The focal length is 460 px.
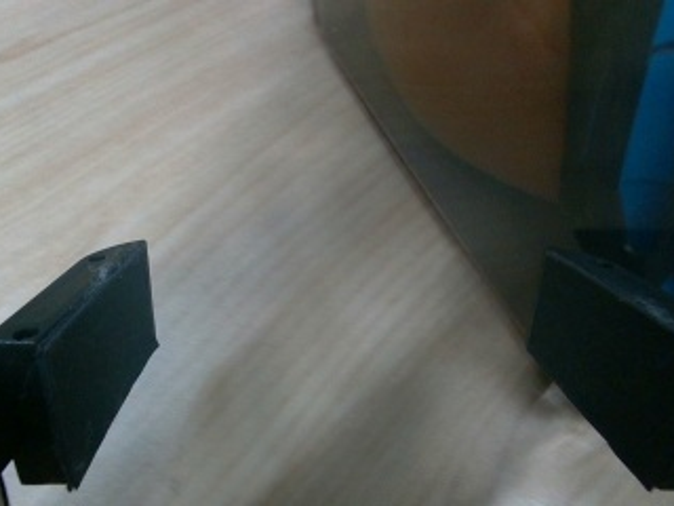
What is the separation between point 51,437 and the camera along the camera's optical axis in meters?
0.060

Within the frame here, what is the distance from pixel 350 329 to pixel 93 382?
7.5 cm

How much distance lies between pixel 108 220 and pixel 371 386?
95 mm

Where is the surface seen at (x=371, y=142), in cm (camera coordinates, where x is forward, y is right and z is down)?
(16.2, 1.2, -3.9)

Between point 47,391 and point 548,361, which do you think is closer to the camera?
point 47,391

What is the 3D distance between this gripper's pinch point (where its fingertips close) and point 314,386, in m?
0.031

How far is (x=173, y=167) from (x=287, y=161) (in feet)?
0.126

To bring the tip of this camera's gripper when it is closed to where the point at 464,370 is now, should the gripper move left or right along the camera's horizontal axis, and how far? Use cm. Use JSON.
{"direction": "right", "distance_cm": 3.5}

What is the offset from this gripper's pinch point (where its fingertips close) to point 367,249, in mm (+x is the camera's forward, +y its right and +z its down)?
(30, 9, -9)

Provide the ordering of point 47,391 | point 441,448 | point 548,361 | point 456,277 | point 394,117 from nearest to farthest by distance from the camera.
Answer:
point 47,391
point 548,361
point 441,448
point 456,277
point 394,117

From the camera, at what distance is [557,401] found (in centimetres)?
12.9

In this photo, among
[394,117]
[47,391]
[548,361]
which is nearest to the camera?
[47,391]

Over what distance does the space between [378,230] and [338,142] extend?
37mm

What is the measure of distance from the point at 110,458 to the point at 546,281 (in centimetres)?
11.0

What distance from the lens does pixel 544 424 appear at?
4.97 inches

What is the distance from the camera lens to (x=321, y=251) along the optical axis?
0.464 feet

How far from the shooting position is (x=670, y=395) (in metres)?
0.069

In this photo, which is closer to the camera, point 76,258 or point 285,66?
point 76,258

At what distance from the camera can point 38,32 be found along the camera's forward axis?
0.171 meters

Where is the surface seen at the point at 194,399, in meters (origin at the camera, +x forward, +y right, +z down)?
(0.118, -0.038, 0.039)

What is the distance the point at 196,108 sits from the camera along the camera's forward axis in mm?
161

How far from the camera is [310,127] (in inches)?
6.39

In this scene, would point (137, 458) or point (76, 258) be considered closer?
point (137, 458)

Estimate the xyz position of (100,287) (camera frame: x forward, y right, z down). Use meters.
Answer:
(0.072, -0.039, 0.006)

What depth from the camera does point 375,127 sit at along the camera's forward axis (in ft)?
0.542

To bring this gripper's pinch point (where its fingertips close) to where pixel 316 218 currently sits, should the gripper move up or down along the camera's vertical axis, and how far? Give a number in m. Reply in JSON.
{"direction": "up", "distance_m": 0.019}
